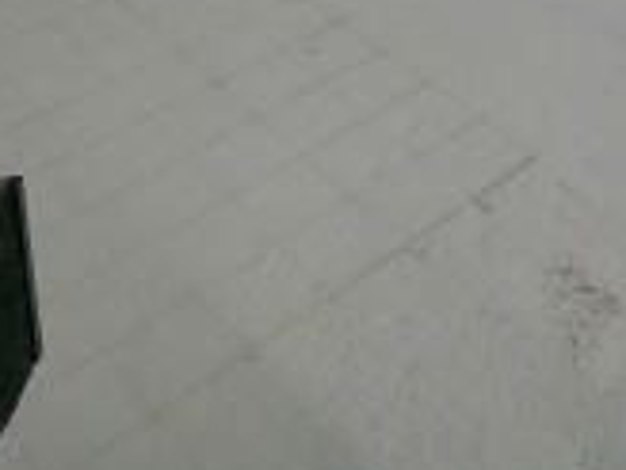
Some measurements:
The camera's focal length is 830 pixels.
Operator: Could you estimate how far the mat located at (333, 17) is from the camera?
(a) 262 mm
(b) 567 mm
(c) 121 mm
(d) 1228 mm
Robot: (a) 262 mm
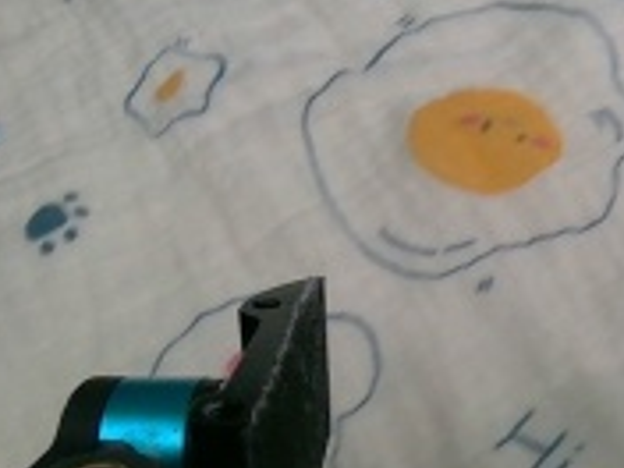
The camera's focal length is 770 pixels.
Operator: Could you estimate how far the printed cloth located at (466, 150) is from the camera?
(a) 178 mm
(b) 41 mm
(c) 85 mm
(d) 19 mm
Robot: (a) 178 mm
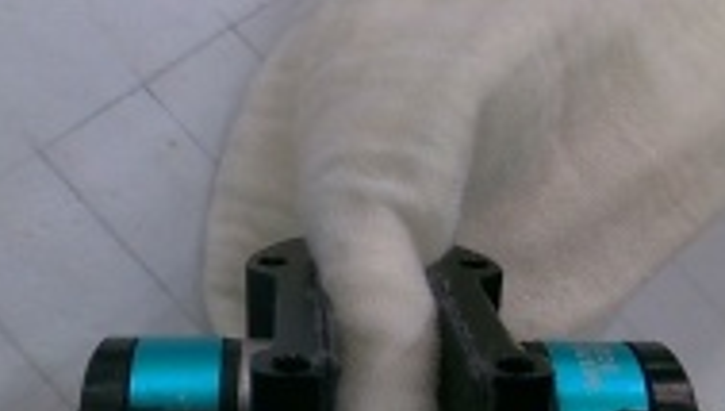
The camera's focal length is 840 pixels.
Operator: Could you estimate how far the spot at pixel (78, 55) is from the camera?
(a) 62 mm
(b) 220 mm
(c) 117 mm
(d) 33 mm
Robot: (c) 117 mm
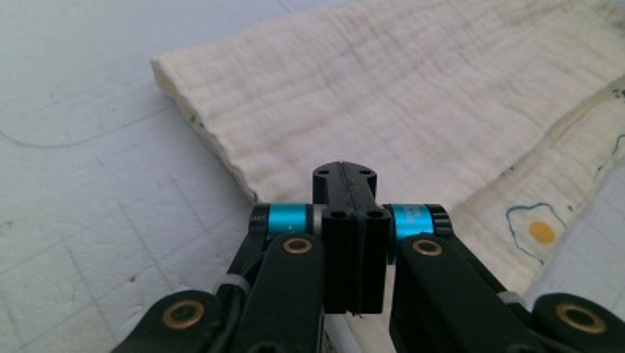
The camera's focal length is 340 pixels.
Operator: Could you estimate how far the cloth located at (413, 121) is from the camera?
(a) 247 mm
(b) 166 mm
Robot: (b) 166 mm
